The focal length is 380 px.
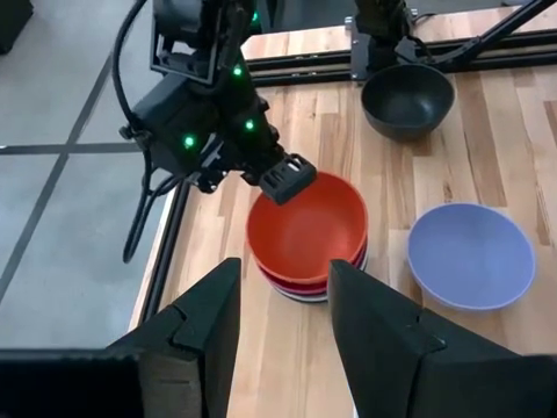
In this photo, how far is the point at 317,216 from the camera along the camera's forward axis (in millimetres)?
517

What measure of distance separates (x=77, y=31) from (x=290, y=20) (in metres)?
1.849

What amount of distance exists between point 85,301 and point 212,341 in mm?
1848

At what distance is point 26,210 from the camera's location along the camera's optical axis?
2.017 meters

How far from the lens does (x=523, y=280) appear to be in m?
0.477

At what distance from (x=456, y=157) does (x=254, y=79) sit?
45.5cm

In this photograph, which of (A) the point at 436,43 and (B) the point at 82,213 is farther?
(B) the point at 82,213

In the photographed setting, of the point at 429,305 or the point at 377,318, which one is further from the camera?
the point at 429,305

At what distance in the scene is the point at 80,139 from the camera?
2250 millimetres

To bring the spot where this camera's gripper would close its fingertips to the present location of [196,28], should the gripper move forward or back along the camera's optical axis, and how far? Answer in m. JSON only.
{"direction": "forward", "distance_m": 0.206}

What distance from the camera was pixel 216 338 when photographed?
0.237 feet

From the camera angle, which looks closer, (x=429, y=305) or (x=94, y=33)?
(x=429, y=305)

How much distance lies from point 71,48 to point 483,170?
10.419 ft

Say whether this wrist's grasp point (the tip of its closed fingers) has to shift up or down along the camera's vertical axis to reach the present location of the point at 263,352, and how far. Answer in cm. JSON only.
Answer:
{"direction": "down", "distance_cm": 19.1}

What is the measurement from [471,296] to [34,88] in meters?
3.121

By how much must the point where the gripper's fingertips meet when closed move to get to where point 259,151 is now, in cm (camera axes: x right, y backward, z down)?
(-2.5, -30.2, -8.3)

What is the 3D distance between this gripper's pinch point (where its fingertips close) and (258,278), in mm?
513

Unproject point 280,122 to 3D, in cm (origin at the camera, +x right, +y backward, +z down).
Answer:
(0.2, -78.4, -17.9)

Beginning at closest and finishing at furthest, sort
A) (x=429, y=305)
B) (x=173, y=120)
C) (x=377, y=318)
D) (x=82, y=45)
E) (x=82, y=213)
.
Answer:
(x=377, y=318) < (x=173, y=120) < (x=429, y=305) < (x=82, y=213) < (x=82, y=45)

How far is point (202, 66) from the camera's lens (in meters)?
0.331

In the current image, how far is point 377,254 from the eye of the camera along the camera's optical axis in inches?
23.59

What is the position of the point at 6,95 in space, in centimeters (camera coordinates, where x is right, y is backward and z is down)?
(-202.5, -266.0, -84.3)

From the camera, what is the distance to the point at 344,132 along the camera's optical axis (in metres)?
0.738

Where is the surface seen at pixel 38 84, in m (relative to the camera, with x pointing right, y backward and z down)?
(-1.769, -2.657, -0.921)

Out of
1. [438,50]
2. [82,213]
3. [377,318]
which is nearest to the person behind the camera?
[377,318]

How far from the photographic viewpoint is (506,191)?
0.617 meters

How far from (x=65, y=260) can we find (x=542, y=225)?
74.80 inches
